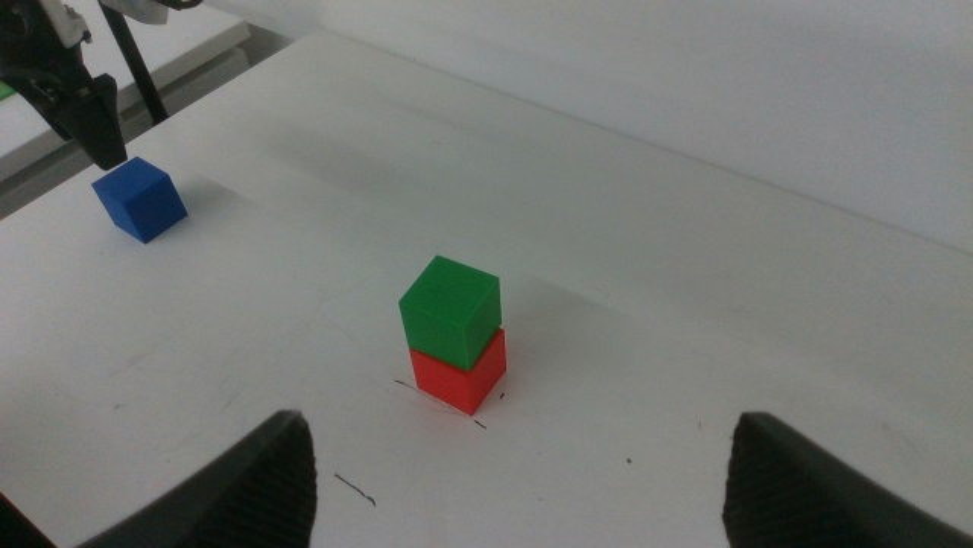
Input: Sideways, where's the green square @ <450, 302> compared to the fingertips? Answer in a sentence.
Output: The side offset from the fingertips to the green square @ <450, 302> works out to 1.2 inches left.
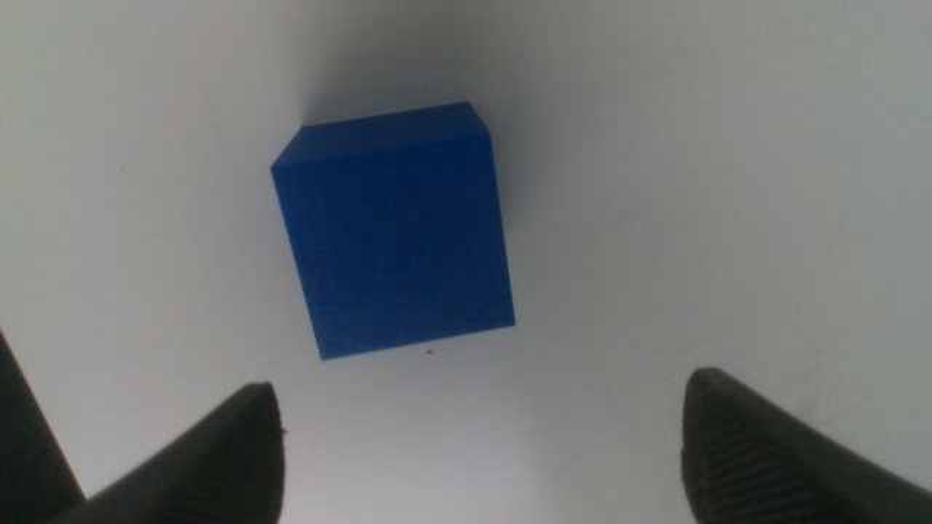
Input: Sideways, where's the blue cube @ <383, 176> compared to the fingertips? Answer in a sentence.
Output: The side offset from the fingertips to the blue cube works out to 0.9 inches left.
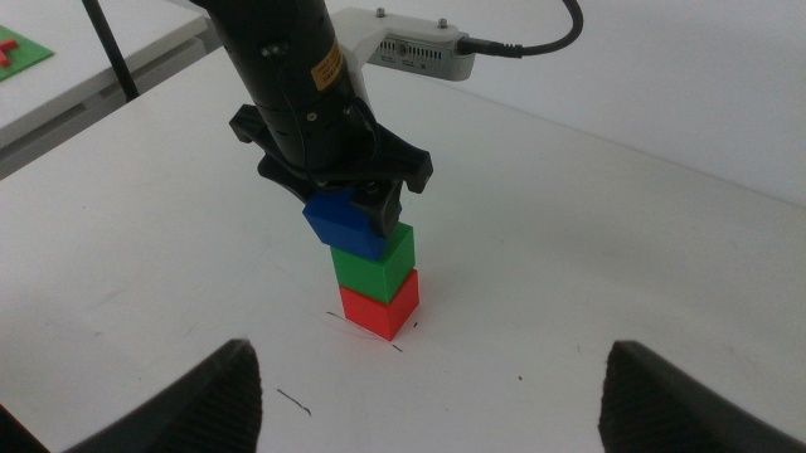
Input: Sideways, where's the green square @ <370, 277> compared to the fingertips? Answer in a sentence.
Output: The side offset from the fingertips to the green square @ <370, 277> works out to 1.3 inches left.
